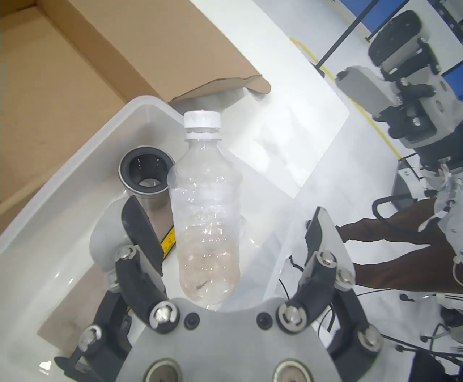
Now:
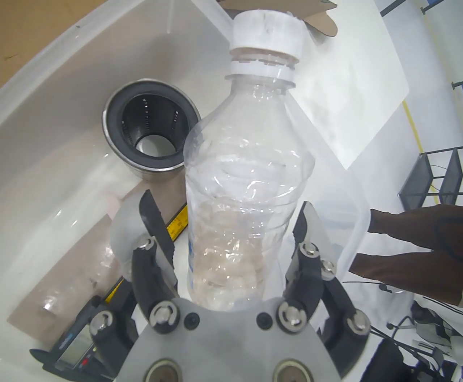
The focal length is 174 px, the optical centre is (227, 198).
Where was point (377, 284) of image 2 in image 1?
[396, 295]
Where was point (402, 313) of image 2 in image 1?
[432, 322]
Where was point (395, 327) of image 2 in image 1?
[430, 339]
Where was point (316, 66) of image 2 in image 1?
[260, 115]
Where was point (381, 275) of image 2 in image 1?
[390, 281]
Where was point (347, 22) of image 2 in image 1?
[281, 79]
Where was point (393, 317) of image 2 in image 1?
[425, 328]
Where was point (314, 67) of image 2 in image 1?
[259, 116]
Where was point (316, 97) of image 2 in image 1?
[264, 136]
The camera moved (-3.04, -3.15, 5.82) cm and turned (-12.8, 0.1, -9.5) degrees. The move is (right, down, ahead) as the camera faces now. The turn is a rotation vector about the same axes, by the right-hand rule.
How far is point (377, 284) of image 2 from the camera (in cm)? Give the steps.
Same point in image 1: (396, 295)
Lens distortion: too large to triangulate
Depth by eye ≈ 148.9 cm
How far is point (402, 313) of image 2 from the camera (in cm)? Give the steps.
Same point in image 1: (432, 322)
Lens distortion: too large to triangulate
Depth by eye ≈ 172.2 cm
